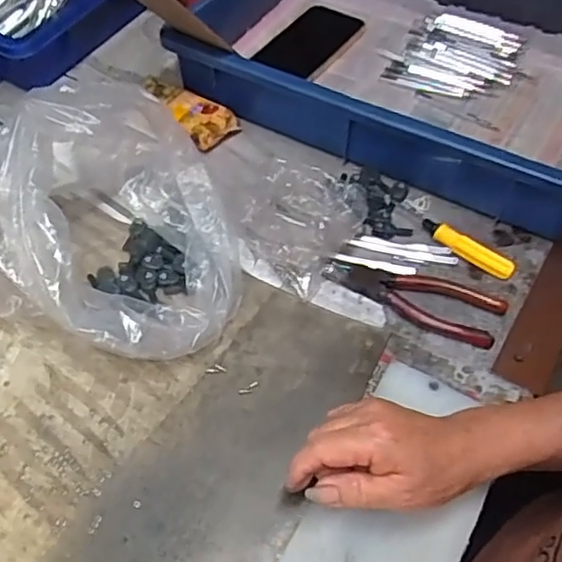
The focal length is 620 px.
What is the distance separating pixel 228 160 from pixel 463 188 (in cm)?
21.9

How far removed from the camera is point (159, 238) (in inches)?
20.47

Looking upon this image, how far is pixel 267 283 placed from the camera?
514 mm

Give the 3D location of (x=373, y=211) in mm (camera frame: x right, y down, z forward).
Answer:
(79, -61, 563)

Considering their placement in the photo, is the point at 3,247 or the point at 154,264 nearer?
the point at 3,247

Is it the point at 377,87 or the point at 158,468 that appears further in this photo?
the point at 377,87

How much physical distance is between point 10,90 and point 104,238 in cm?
24.8

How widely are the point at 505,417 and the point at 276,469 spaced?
150 millimetres

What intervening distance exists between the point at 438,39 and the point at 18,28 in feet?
1.448

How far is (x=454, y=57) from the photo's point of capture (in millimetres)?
663

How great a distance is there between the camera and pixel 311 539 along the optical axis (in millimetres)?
388

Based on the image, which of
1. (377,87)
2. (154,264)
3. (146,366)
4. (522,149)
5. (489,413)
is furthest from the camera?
(377,87)

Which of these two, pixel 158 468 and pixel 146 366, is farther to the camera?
pixel 146 366

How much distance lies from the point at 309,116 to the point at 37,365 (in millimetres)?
323

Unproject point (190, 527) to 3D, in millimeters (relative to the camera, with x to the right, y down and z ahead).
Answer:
(-60, 162, 395)

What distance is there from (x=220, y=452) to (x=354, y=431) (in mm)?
110

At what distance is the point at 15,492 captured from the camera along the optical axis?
0.404 meters

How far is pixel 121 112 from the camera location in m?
0.477

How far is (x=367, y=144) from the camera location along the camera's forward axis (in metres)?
0.567

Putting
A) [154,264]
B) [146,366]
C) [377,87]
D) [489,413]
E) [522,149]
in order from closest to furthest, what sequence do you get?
[489,413] → [146,366] → [154,264] → [522,149] → [377,87]

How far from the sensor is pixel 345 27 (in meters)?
0.711

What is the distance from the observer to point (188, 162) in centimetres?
50.6

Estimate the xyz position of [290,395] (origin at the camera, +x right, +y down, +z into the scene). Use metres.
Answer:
(0.006, 0.085, 0.454)
